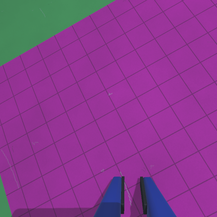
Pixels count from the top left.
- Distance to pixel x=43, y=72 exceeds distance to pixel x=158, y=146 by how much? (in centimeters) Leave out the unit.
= 3.8
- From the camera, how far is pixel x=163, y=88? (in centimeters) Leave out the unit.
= 14.4
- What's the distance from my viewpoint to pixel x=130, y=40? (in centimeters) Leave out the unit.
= 16.1
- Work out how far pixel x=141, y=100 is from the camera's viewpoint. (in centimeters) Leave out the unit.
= 14.6
